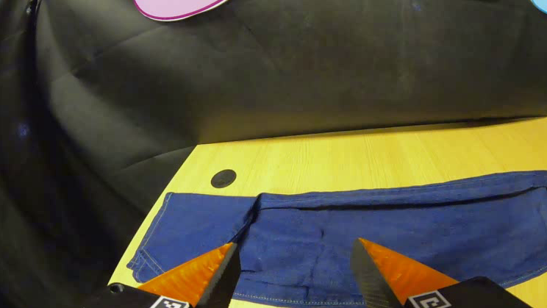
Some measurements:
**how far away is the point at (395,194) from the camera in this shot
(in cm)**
Approximately 29.9 centimetres.

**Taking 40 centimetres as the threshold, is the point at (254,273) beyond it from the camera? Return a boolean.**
False

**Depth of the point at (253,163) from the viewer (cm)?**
Approximately 45.9 centimetres.

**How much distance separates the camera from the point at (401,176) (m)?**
Approximately 0.331 metres.

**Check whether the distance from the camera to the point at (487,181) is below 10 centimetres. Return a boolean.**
False

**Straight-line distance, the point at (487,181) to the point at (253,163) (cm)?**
Approximately 42.8 centimetres.

